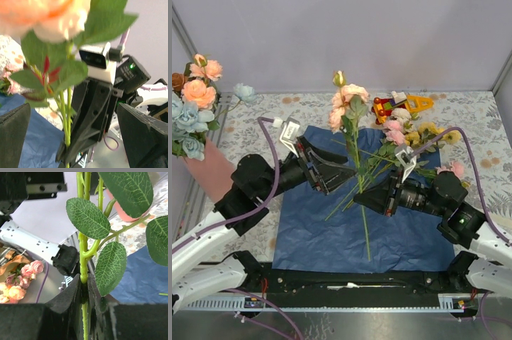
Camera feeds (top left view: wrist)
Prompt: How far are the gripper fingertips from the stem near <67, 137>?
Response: 64 mm

